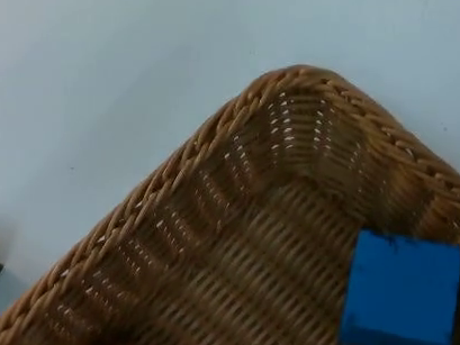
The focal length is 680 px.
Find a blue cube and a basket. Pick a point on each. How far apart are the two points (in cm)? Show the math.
Blue cube: at (402, 294), depth ≈ 32.3 cm
Basket: at (217, 270), depth ≈ 38.4 cm
Offset in the image plane ≈ 9.1 cm
Depth offset = 38.4 − 32.3 = 6.1 cm
Distance = √(offset in the image plane² + depth offset²) = √(9.1² + 6.1²) = 11.0 cm
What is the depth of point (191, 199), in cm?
35.8
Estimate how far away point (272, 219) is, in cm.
38.9
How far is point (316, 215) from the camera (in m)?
0.391
